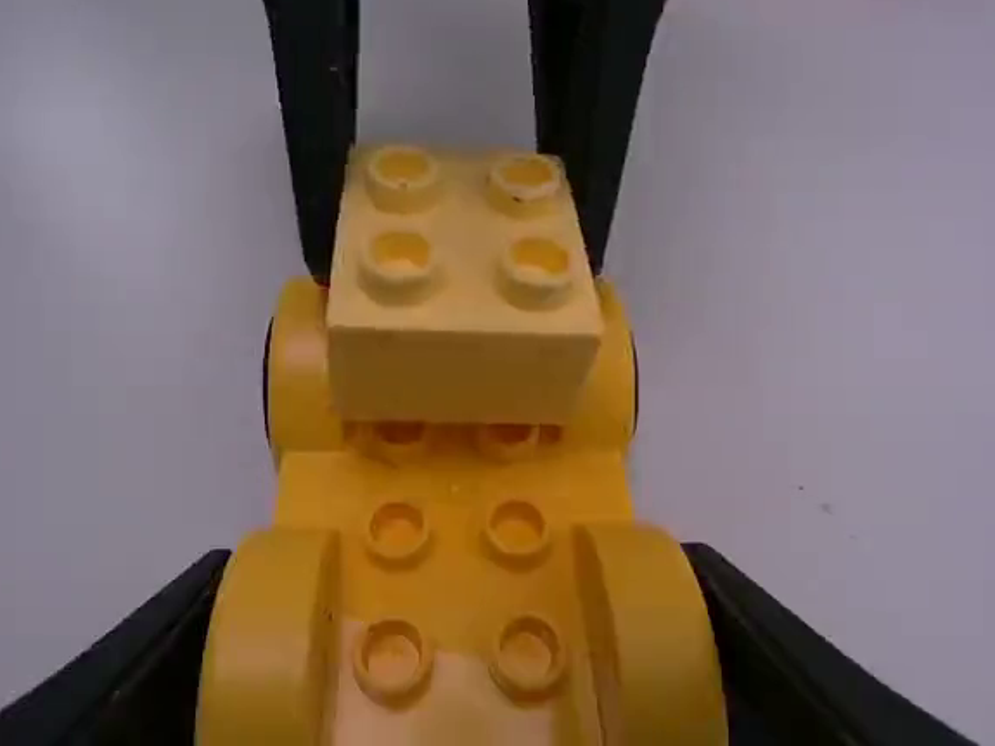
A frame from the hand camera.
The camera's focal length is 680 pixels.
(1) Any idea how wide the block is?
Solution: 1.3 inches
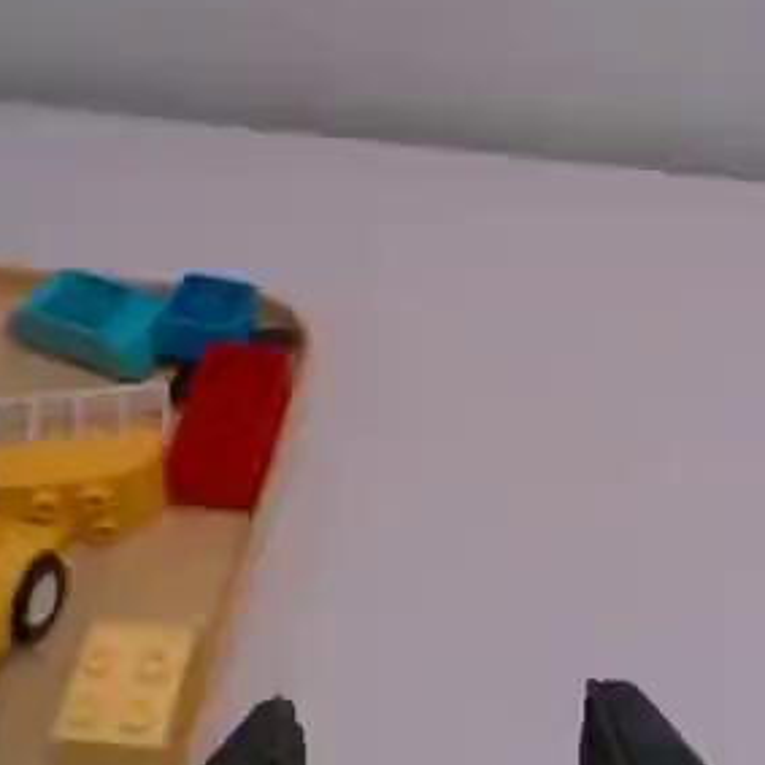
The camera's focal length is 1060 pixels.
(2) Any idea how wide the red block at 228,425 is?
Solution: 1.5 inches
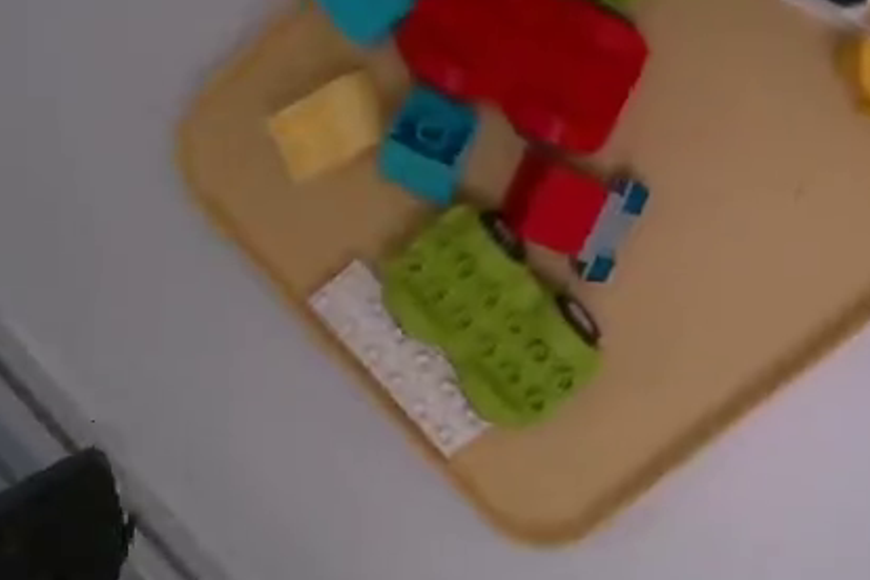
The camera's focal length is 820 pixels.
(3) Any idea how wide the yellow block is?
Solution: 1.9 inches
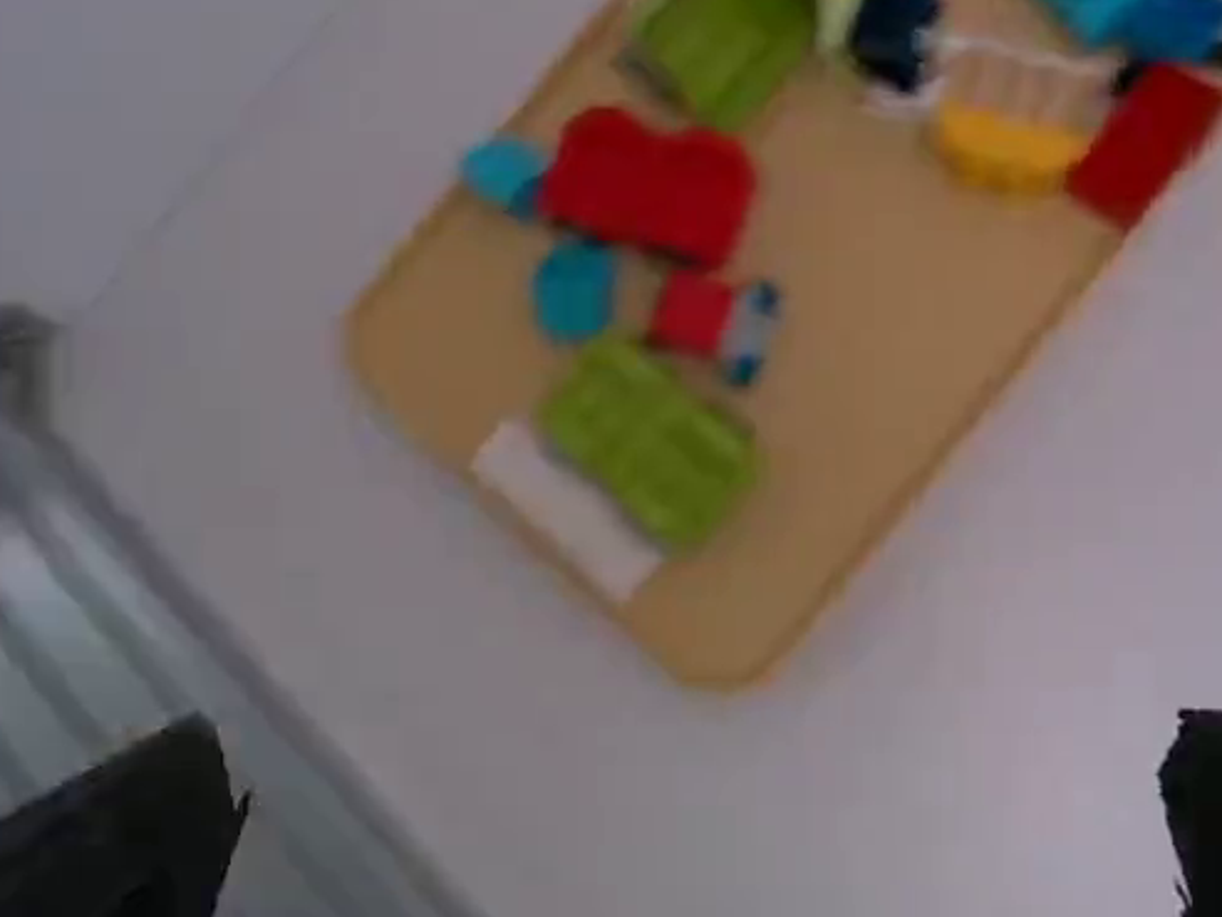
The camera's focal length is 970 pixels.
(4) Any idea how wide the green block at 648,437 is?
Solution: 2.2 inches
